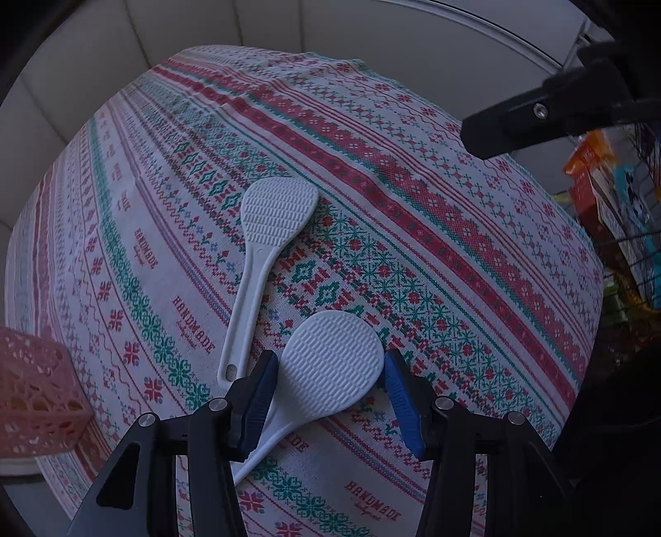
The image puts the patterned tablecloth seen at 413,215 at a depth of 15.3 cm.
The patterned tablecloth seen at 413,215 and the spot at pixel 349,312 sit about 7.7 cm from each other.
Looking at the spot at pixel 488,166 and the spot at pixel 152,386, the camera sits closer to the spot at pixel 152,386.
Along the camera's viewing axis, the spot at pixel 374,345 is 12.4 cm out.
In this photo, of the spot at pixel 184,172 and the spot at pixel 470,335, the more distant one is the spot at pixel 184,172.
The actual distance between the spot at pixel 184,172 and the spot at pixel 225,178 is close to 4.5 cm.
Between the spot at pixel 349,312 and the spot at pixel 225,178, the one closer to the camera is the spot at pixel 349,312.
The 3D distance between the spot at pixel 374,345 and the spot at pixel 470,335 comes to 6.0 cm.
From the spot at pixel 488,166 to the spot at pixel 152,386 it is 29.8 cm.
